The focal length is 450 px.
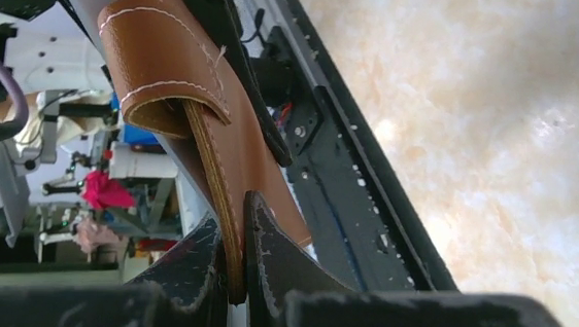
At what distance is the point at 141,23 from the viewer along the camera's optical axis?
0.11 metres

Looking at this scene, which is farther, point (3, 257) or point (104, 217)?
point (3, 257)

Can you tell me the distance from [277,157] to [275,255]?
111mm

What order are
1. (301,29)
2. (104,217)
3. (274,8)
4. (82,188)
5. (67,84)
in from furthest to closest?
(104,217)
(82,188)
(274,8)
(301,29)
(67,84)

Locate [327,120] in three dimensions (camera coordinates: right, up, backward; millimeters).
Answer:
(42, 49, -514)

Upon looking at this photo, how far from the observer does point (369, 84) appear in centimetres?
45.4

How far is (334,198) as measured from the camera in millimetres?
499

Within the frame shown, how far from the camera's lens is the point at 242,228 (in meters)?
0.11

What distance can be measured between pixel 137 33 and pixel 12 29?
43.0 centimetres

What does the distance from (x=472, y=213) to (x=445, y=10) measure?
0.539 feet

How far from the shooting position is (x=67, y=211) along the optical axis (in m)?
3.31

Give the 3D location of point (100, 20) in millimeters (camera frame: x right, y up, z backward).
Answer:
(-55, 42, -123)

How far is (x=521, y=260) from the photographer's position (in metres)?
0.31

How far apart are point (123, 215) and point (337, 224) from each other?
3077 millimetres

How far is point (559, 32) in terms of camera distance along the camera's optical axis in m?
0.29

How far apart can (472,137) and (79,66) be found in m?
0.40

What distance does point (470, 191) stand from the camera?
1.133 feet

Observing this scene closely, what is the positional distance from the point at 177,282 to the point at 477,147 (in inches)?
12.19

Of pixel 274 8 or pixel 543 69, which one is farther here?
pixel 274 8

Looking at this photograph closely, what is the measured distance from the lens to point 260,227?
0.11 meters

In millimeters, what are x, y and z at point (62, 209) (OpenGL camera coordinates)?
(-1756, -356, -3327)

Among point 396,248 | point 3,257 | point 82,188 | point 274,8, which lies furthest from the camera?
point 3,257

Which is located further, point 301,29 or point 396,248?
point 301,29
